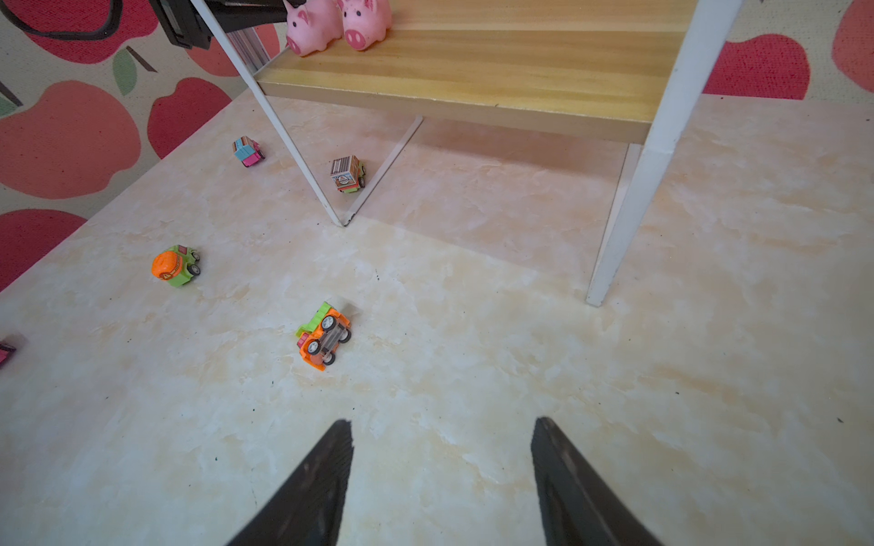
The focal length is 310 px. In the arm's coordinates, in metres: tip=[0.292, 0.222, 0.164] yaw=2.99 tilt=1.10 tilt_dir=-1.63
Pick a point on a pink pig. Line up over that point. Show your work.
Pink pig: pixel (362, 27)
Going straight down, the gripper lands at: (480, 468)
Offset right in the picture ~ -0.048 m
Offset up in the picture ~ 0.239 m
Picture right, in the arm's axes = (cos(yaw), sin(yaw)) = (cos(2.99), sin(2.99)) = (-0.989, 0.151)
Picture up, in the arm's axes = (-sin(yaw), cos(yaw)) = (-0.151, -0.989)
Move = offset right * picture right + offset up * picture up = -0.048 * (-0.989, 0.151) + 0.239 * (-0.151, -0.989) = (0.011, -0.244) m
Goal = tip + move = (0.292, 0.222) + (0.011, -0.244) = (0.303, -0.022) m
Distance to move = sqrt(0.011**2 + (-0.244)**2) = 0.244 m
Lined up to begin with (within 0.02 m)? 0.244 >= 0.02, so no
